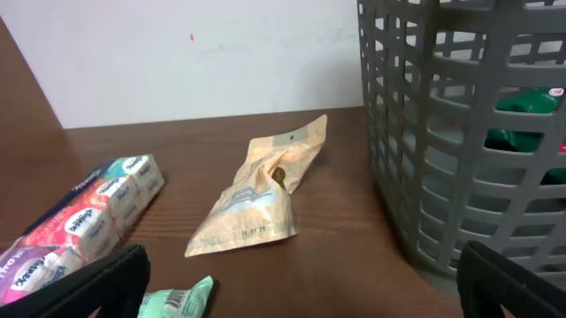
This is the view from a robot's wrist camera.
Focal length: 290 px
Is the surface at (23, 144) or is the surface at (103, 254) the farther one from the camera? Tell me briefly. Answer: the surface at (23, 144)
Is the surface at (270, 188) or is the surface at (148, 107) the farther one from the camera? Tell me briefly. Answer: the surface at (148, 107)
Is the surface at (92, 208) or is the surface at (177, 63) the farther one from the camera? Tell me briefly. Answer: the surface at (177, 63)
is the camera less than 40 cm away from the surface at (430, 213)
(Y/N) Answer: Y
